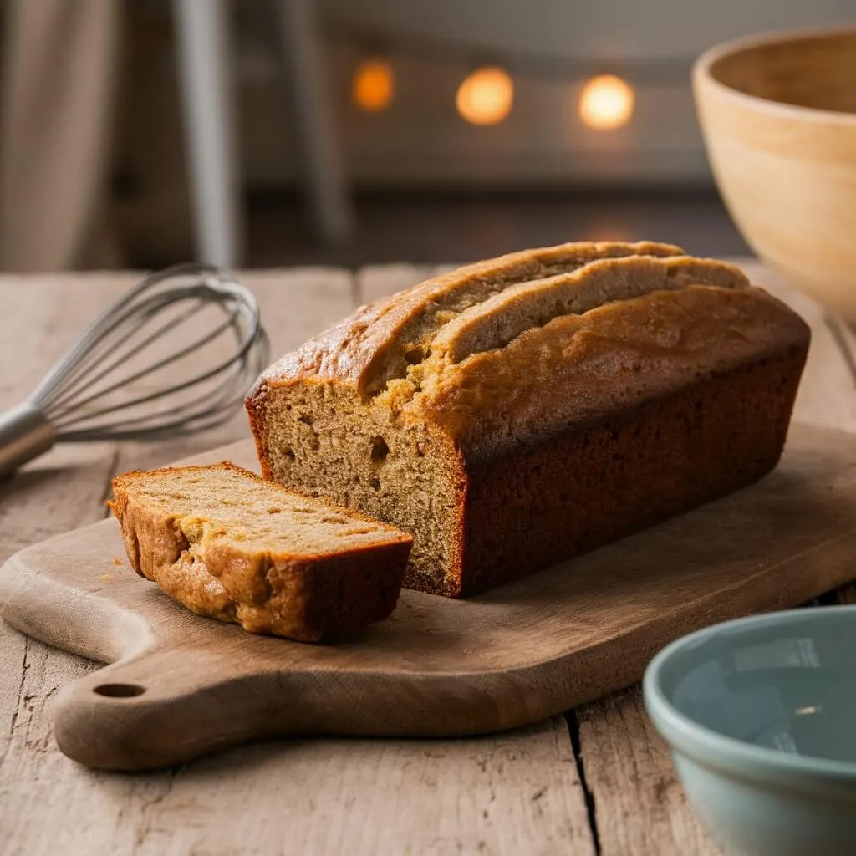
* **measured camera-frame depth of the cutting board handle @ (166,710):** 69.9 cm
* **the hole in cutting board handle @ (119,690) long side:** 1.6 cm
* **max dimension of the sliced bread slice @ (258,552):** 10.2 cm
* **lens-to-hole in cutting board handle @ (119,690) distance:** 71.1 cm
